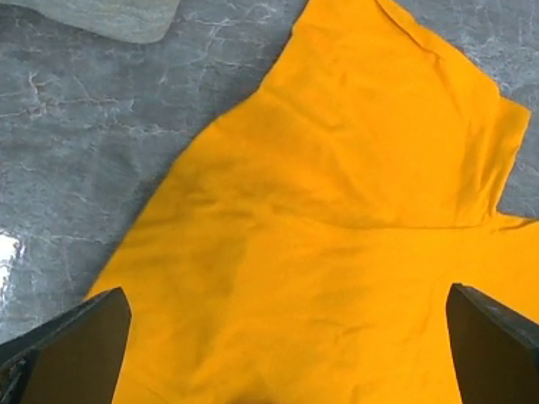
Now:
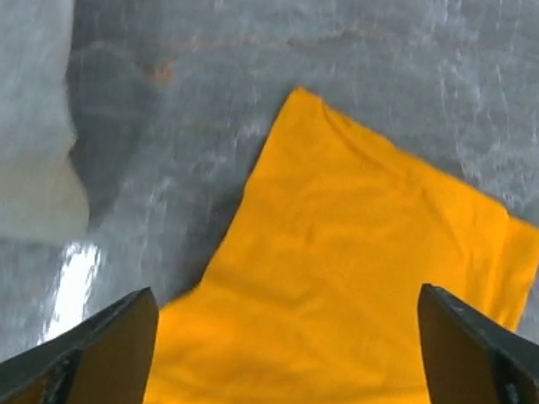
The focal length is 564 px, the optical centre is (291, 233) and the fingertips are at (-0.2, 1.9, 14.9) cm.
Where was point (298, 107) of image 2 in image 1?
out of view
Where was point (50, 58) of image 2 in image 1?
out of view
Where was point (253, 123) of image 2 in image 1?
out of view
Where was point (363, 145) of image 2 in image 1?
[391, 12]
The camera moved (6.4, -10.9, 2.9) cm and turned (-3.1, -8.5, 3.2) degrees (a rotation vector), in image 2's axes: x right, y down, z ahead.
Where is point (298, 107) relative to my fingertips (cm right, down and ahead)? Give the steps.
Same point in image 1: out of view, so can't triangulate
Depth by eye ~ 28.8 cm
Right of the camera = (x - centre x) * depth / focal length = (298 - 291) * 28.8 / 564 = 0.4 cm
Down from the camera = (y - centre y) * depth / focal length = (107 - 233) * 28.8 / 564 = -6.4 cm
From the fingertips = (right, down, depth) - fingertips = (0.4, -6.4, 28.8) - (-0.2, 1.9, 14.9) = (0.6, -8.3, 13.9) cm
Is that point where the fingertips would close? no
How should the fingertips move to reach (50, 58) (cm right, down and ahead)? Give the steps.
Same point in image 1: out of view, so can't triangulate
Depth by eye ~ 16.4 cm
Right of the camera = (x - centre x) * depth / focal length = (50 - 291) * 16.4 / 564 = -7.0 cm
Down from the camera = (y - centre y) * depth / focal length = (58 - 233) * 16.4 / 564 = -5.1 cm
From the fingertips = (right, down, depth) - fingertips = (-7.0, -5.1, 16.4) - (-0.2, 1.9, 14.9) = (-6.8, -7.0, 1.5) cm
Is that point where the fingertips would close? no
